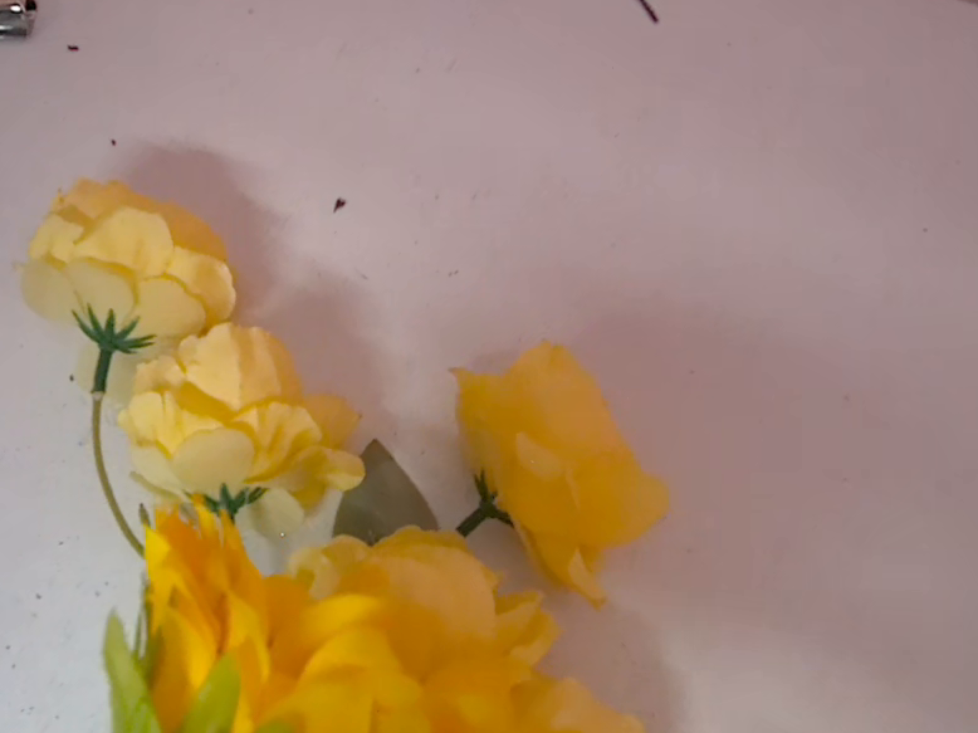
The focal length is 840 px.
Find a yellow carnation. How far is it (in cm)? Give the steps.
Pixel: (580, 498)
Edges: (486, 515), (616, 427)
Apparent span = √((616 - 486)² + (515 - 427)²) = 157 px
Real span ≈ 3.6 cm
Distance from the camera = focal length · real span / apparent span = 840 · 3.6 / 157 = 19.3 cm
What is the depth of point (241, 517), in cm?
22.3
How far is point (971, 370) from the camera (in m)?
0.23
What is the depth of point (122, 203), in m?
0.22
